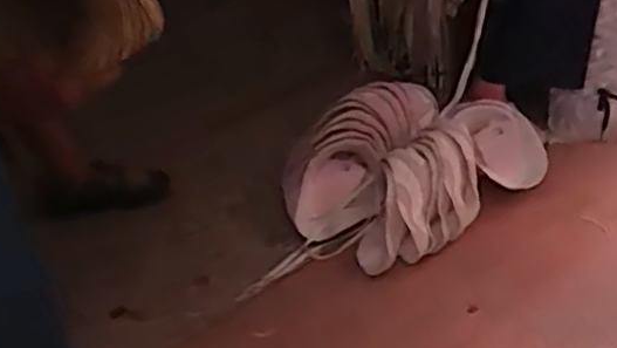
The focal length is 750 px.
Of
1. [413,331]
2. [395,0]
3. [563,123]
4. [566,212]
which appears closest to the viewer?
[413,331]

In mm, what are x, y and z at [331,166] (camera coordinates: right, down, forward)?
(48, -14, 1527)

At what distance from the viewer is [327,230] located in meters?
1.461

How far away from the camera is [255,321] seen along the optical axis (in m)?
1.279

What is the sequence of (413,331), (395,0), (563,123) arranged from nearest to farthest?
(413,331) → (563,123) → (395,0)

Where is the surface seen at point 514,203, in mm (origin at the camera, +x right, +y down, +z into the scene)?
(401, 57, 1439)

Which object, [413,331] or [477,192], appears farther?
[477,192]

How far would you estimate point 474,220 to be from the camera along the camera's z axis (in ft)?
4.559

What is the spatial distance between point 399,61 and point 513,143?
0.527 meters

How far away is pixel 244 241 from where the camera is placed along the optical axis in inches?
67.18

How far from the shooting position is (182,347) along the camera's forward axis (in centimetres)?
127.4

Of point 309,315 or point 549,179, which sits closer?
point 309,315

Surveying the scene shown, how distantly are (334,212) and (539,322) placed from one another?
1.489ft

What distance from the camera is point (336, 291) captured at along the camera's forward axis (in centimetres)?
132.6

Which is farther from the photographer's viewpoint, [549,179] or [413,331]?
[549,179]

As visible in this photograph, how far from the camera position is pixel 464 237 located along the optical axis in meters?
1.365

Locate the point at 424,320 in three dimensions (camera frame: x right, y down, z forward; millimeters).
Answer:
(194, 245, 1244)

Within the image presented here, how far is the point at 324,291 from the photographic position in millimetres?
1325

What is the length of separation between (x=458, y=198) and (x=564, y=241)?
20.8 centimetres

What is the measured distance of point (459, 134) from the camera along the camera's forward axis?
1.426 metres

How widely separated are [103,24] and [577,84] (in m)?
1.055

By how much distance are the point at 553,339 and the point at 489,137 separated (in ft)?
1.553

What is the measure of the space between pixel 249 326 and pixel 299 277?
5.38 inches
